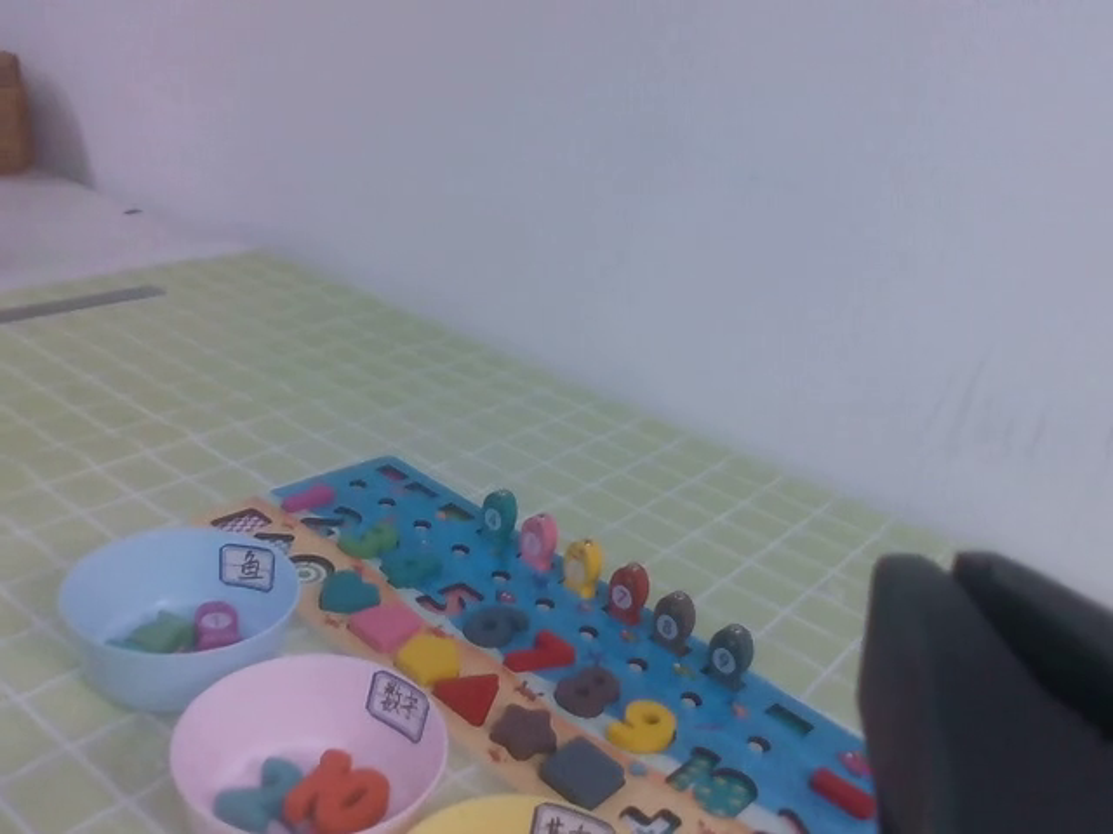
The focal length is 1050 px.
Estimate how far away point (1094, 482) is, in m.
0.75
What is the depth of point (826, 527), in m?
0.81
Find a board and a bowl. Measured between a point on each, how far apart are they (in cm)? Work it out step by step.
Board: at (752, 760), depth ~ 55.3 cm
Bowl: at (167, 572), depth ~ 59.2 cm
Difference in the image plane ~ 33.3 cm
Depth difference = 59.2 - 55.3 = 3.9 cm
Total distance = sqrt(difference in the image plane**2 + depth difference**2) = sqrt(33.3**2 + 3.9**2) = 33.5 cm
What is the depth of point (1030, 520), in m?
0.79
